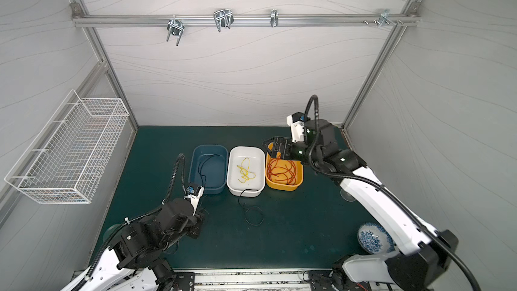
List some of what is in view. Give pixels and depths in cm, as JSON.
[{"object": "yellow cable", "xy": [244, 168], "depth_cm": 102.3}, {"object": "black cable", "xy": [215, 154], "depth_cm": 110.0}, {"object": "aluminium base rail", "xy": [295, 283], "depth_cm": 76.1}, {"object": "blue plastic bin", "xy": [215, 157], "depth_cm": 109.8}]
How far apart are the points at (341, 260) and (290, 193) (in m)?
0.358
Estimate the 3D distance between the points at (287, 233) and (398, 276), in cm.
43.4
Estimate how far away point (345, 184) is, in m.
0.515
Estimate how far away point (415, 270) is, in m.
0.412
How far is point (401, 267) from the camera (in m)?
0.438
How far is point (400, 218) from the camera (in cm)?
43.8
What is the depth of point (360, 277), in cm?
62.7
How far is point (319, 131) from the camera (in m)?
0.542
